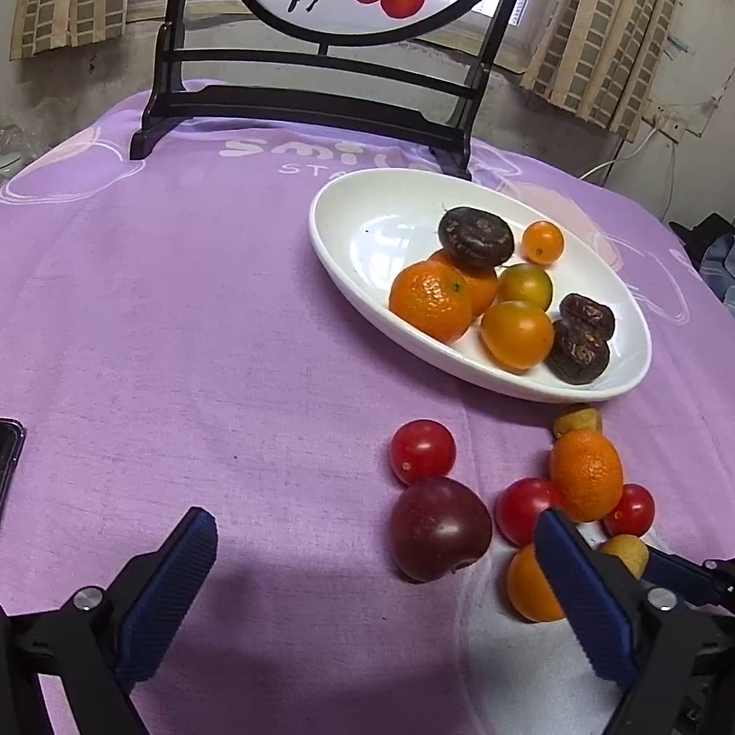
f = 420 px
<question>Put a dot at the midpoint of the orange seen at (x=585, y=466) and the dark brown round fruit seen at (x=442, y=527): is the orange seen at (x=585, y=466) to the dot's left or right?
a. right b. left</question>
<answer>a</answer>
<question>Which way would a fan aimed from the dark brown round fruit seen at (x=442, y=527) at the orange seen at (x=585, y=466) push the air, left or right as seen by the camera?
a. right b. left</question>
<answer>a</answer>
